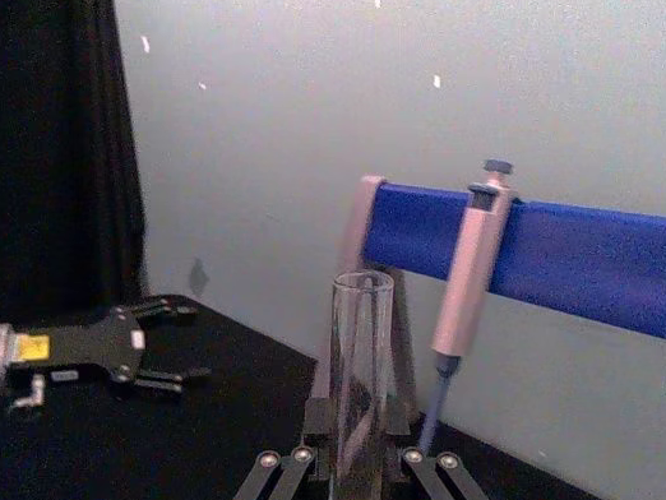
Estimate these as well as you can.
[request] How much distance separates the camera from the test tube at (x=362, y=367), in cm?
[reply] 13.2
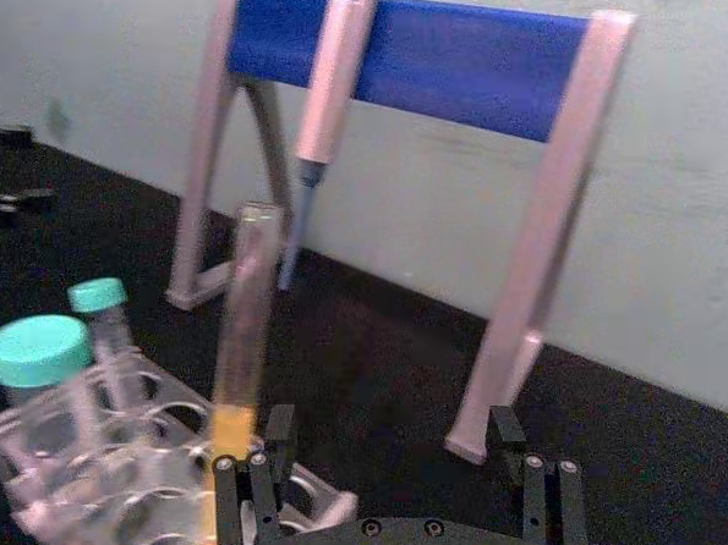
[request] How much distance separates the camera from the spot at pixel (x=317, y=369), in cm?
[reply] 38.9
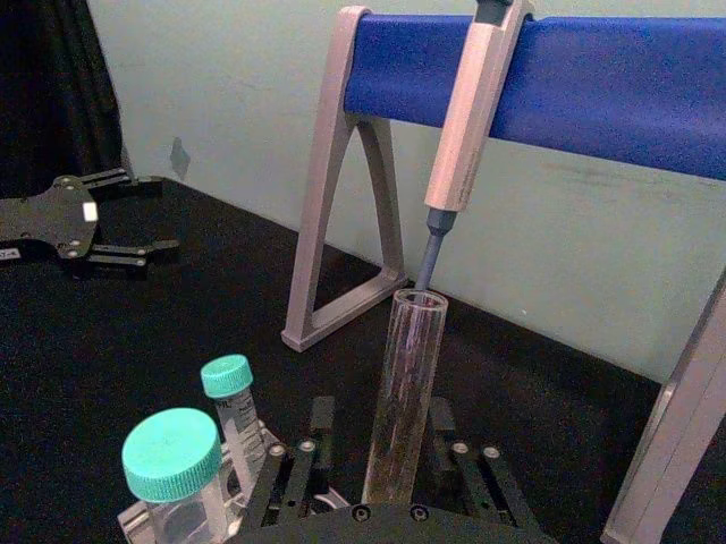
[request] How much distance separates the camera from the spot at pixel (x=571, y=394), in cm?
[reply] 35.9
